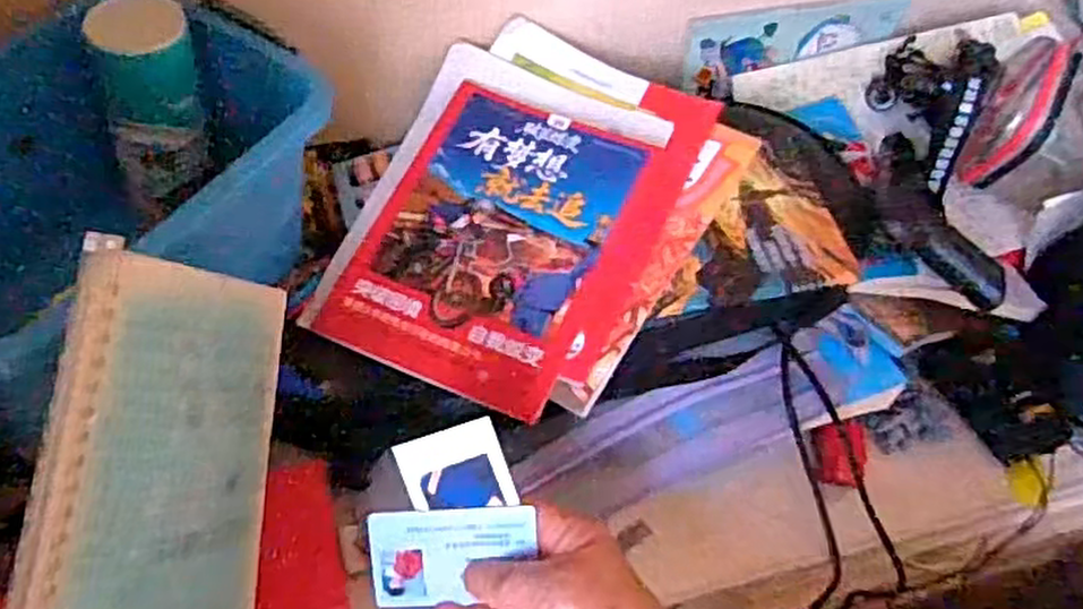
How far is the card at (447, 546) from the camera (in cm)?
43.0
